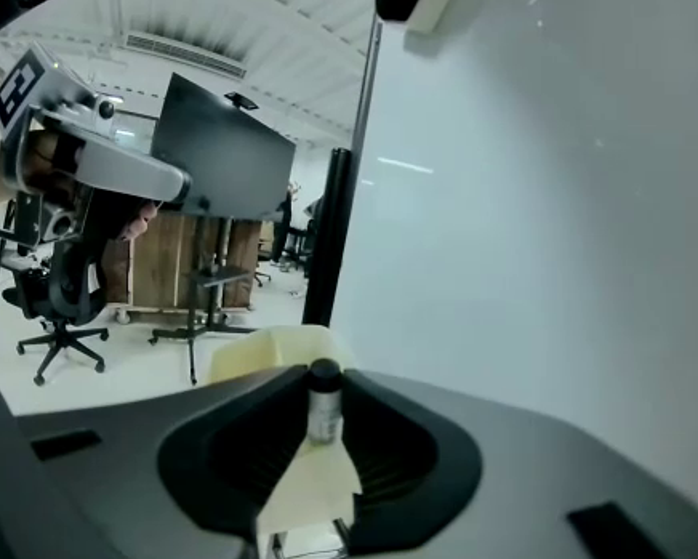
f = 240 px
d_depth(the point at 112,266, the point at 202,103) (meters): 0.42
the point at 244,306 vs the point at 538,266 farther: point at 244,306
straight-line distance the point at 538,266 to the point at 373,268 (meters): 0.10
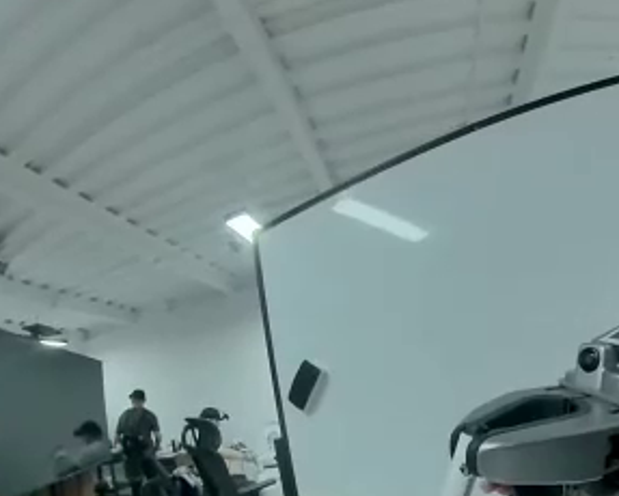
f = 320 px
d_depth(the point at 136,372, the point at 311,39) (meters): 2.58
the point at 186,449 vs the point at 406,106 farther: point at 406,106
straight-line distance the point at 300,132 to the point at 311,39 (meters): 0.55
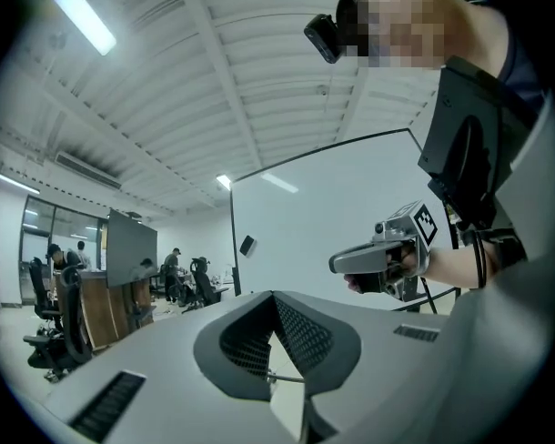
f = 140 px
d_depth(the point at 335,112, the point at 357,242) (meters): 1.05
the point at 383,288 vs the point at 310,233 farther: point at 310,233
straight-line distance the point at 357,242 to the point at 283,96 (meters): 1.86
